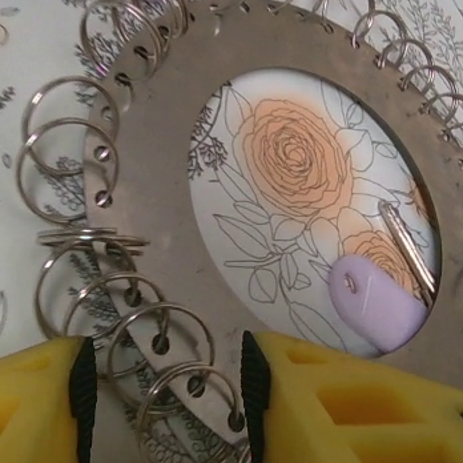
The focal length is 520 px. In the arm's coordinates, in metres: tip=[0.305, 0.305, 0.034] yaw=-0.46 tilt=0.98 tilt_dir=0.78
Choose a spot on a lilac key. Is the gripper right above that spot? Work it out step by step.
Lilac key: at (370, 301)
Going straight down, the gripper lands at: (131, 367)
Gap right in the image ~ 0.070 m
Gap up in the image ~ 0.018 m
Image right, in the arm's axes = (cos(yaw), sin(yaw)) = (cos(-0.46), sin(-0.46)) = (0.896, -0.444)
Image up, in the arm's axes = (-sin(yaw), cos(yaw)) = (0.444, 0.896)
Move = gap right * image right + gap up * image up = 0.070 * (0.896, -0.444) + 0.018 * (0.444, 0.896) = (0.071, -0.015) m
New position = tip + move = (0.305, 0.305) + (0.071, -0.015) = (0.376, 0.290) m
Distance to move = sqrt(0.071**2 + (-0.015)**2) = 0.073 m
Lined up (within 0.02 m)? 0.073 >= 0.02, so no
